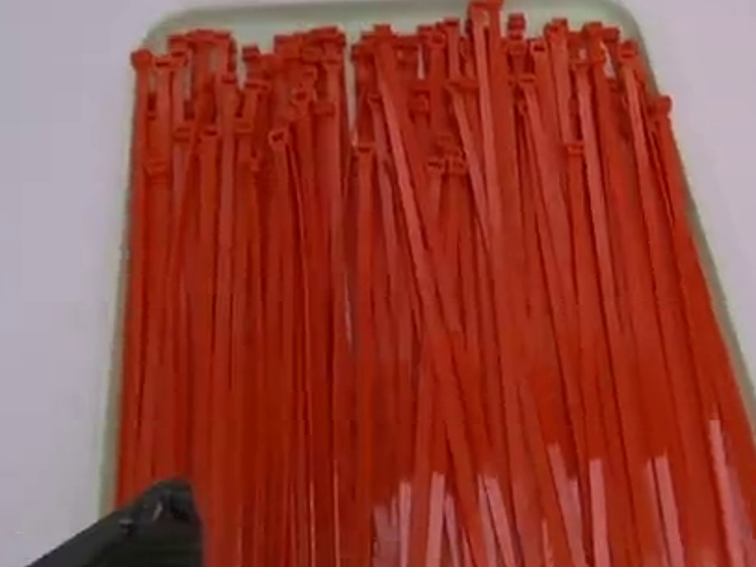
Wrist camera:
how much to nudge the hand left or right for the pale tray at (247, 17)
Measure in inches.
It comes to 5.0 inches left.
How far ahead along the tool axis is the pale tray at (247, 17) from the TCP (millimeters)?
328 millimeters or so.
